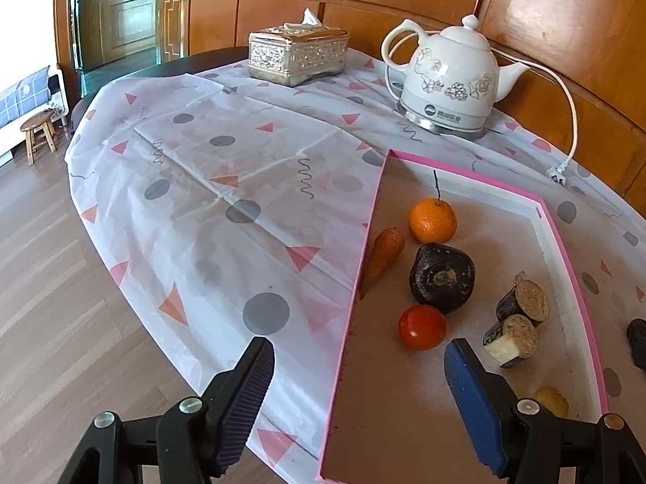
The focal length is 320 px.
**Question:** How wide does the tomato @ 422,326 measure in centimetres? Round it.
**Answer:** 3 cm

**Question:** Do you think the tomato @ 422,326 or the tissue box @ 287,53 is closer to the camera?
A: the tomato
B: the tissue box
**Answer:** A

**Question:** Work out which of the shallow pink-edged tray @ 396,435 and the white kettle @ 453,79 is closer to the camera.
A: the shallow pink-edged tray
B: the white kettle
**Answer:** A

